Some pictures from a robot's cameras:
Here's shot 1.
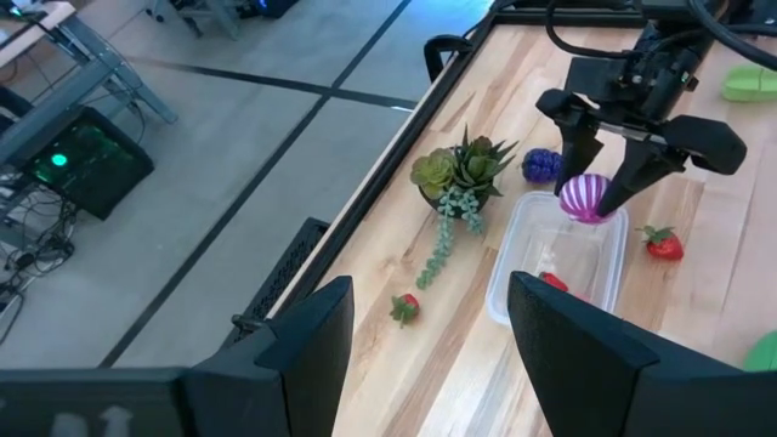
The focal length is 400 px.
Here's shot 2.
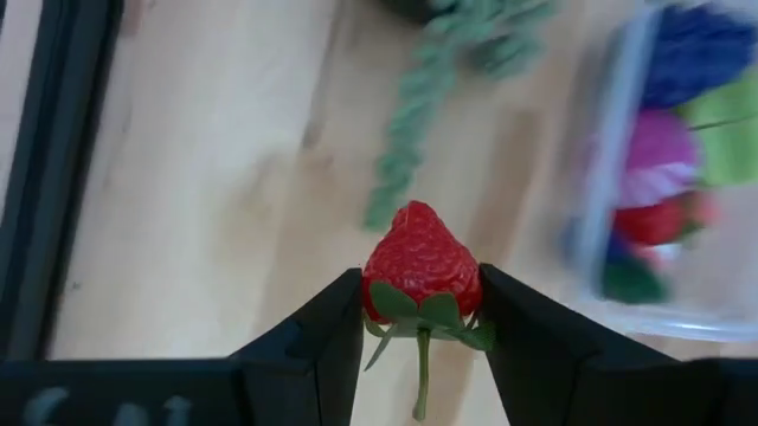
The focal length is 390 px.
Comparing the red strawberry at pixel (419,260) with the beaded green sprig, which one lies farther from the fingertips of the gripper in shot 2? beaded green sprig
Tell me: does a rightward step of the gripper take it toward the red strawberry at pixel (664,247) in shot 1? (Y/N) Y
